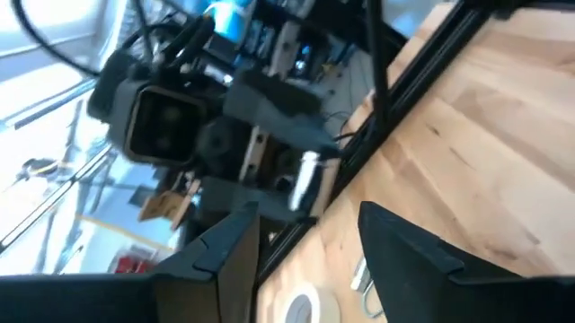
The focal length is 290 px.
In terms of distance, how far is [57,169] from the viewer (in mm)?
3681

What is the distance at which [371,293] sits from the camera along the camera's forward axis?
377 mm

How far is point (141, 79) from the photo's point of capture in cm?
17.1

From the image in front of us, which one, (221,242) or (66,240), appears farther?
(66,240)

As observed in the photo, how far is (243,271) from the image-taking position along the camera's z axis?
7.5 centimetres

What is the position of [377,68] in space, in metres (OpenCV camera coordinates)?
(0.135, -0.147, 0.446)

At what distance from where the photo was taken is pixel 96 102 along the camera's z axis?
207 millimetres

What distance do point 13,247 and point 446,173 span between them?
4418 mm

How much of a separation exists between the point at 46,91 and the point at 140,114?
4.59 m

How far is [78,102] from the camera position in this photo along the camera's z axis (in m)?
3.98

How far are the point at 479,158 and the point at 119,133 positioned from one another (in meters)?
0.35

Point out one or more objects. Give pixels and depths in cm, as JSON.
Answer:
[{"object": "bar", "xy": [307, 180], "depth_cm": 12.1}]

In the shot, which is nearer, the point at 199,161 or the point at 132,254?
the point at 199,161

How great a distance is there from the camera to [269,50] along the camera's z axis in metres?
0.19

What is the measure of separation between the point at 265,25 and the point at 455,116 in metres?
0.31

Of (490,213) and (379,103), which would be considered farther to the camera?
(379,103)

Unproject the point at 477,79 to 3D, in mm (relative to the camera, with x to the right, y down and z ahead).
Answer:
(245, -111, 376)

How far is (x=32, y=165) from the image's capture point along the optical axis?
3.46 metres
